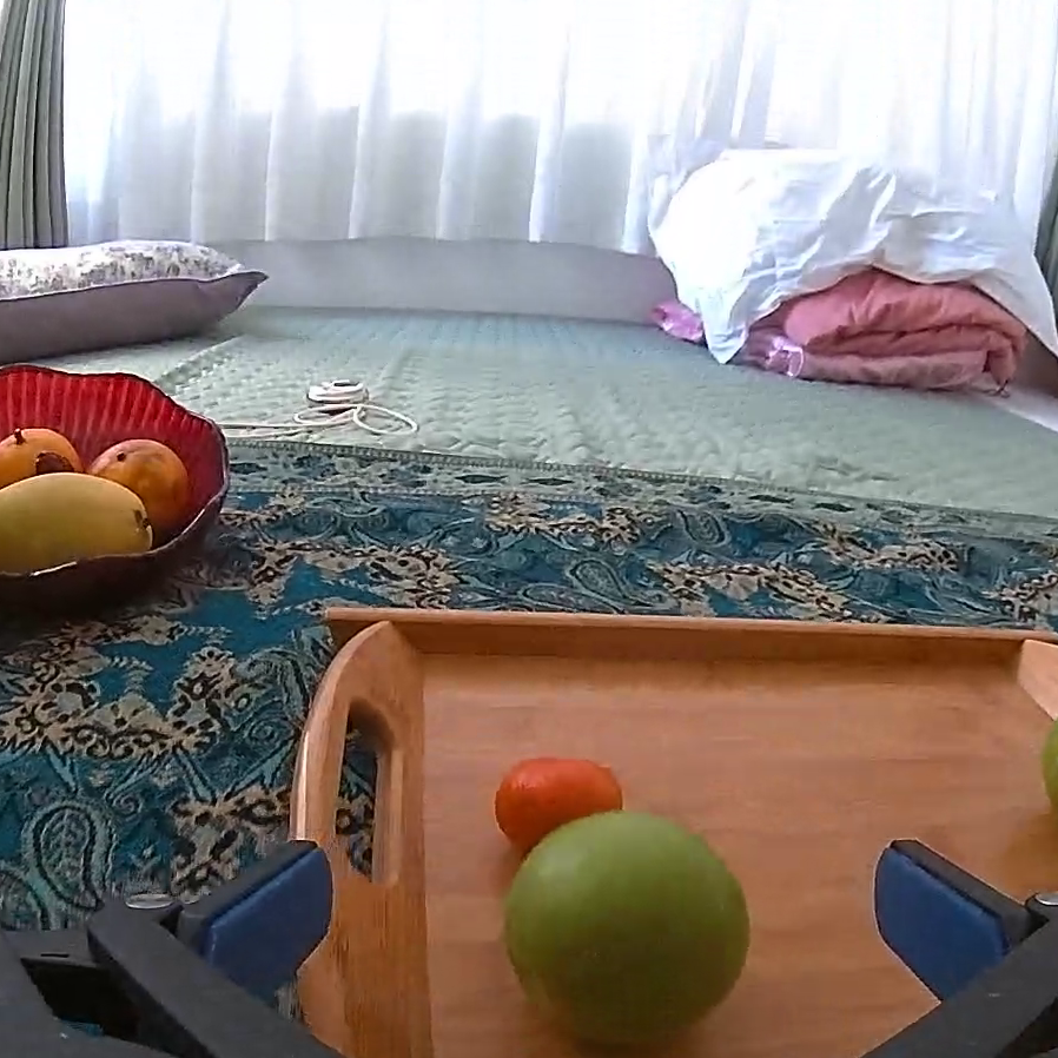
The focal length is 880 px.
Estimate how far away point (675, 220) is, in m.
1.480
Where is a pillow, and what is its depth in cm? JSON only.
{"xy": [50, 299], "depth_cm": 100.3}
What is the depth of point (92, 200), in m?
1.370
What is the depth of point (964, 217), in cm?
135.5
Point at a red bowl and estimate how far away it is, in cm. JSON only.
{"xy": [48, 397], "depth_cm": 47.2}
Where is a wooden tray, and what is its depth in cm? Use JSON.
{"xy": [733, 706], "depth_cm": 37.0}
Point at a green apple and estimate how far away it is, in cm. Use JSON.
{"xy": [627, 926], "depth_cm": 18.6}
